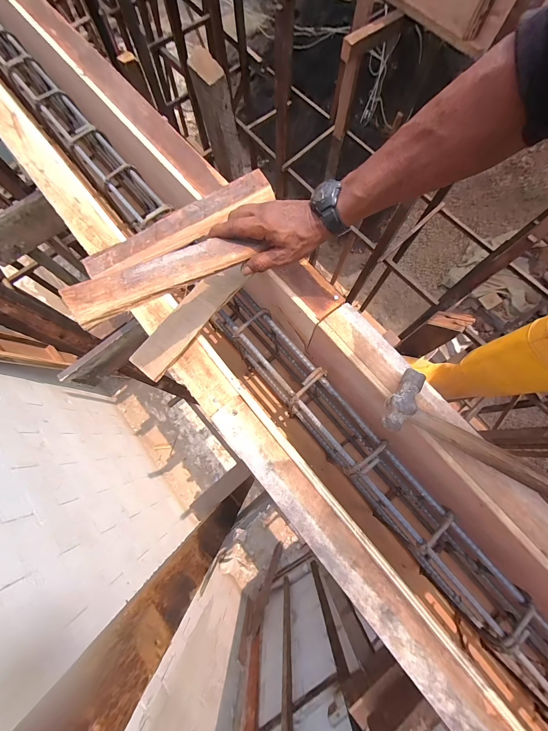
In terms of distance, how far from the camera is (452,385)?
623mm

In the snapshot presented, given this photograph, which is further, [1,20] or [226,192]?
[1,20]

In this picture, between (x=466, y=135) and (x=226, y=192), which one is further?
(x=226, y=192)

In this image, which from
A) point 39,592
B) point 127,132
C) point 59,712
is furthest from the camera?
point 39,592

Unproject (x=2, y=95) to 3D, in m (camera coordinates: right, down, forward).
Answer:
(-0.569, -0.566, 0.583)

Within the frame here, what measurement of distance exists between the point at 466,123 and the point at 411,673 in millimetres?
595

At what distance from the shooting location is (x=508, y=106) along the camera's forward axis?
222 mm

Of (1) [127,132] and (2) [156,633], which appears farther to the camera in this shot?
(1) [127,132]

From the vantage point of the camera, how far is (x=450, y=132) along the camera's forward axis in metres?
0.25

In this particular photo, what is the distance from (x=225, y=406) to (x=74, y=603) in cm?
164.9

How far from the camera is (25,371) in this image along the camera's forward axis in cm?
216.1

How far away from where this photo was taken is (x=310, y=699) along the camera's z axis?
151.2 centimetres

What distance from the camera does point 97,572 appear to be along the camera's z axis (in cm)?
158.3

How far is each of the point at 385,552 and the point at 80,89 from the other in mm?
1233

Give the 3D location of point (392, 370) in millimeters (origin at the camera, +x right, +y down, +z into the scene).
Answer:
(186, 7, 436)

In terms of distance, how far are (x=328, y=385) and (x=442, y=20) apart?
5.735 feet

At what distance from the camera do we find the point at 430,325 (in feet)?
2.06

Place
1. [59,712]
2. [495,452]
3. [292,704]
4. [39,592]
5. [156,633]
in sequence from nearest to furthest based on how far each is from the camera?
[59,712]
[156,633]
[495,452]
[39,592]
[292,704]

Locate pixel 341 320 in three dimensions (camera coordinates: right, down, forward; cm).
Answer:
(11.1, -7.4, 45.6)

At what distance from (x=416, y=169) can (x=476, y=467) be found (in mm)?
391

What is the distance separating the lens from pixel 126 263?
1.557 ft

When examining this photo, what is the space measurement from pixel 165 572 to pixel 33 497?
1747mm

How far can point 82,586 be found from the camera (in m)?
1.44
